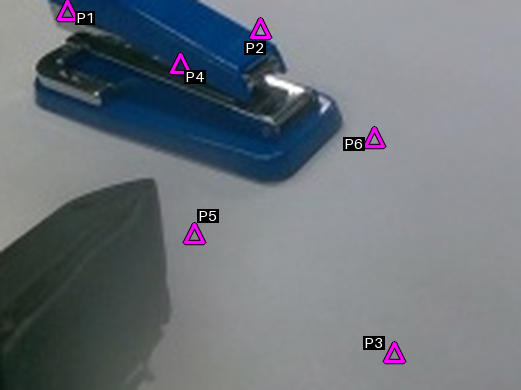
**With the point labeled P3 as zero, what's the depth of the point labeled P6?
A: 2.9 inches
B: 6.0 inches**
A: 2.9 inches

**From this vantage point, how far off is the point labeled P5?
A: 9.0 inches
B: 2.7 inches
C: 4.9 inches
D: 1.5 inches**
A: 9.0 inches

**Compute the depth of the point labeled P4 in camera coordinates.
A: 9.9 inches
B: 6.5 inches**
A: 9.9 inches

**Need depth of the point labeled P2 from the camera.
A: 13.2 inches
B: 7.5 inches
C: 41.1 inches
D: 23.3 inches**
A: 13.2 inches

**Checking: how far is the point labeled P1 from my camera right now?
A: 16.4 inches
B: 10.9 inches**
B: 10.9 inches

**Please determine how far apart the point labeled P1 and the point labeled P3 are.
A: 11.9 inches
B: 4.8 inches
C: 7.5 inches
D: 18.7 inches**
C: 7.5 inches

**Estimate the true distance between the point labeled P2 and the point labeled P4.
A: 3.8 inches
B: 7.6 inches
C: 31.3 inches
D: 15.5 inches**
A: 3.8 inches

